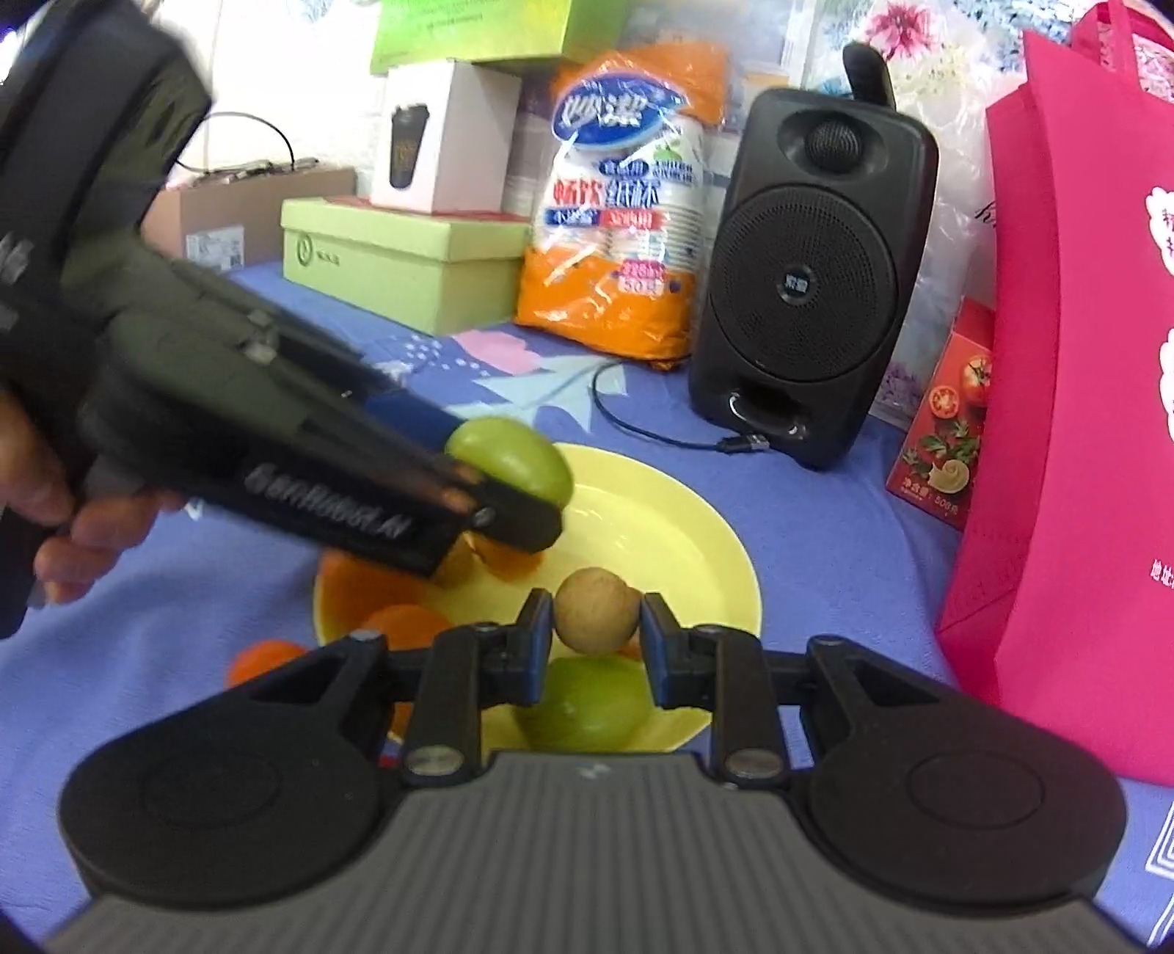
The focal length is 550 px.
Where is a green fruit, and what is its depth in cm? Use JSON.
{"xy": [503, 448], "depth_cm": 18.0}
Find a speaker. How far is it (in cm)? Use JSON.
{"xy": [829, 200], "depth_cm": 25.6}
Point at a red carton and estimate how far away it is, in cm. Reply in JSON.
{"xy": [935, 472], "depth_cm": 28.6}
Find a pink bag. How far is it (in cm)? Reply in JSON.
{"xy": [1045, 574], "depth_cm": 15.4}
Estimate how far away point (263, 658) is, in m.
0.146
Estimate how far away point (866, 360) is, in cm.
27.9
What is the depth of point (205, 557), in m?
0.203
